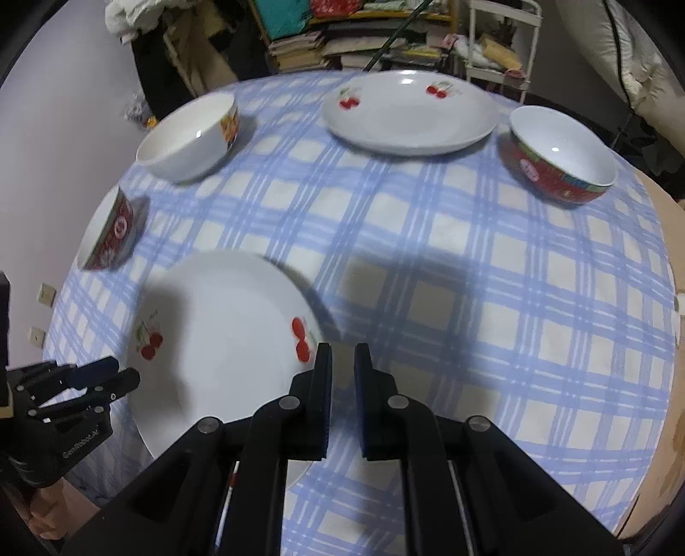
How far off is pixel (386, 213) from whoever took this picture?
19.4 cm
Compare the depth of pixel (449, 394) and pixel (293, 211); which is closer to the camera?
pixel (449, 394)
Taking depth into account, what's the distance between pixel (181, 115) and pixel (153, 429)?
36.3 cm
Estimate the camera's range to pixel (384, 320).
17.1 cm
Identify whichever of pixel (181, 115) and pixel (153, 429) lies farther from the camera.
pixel (181, 115)
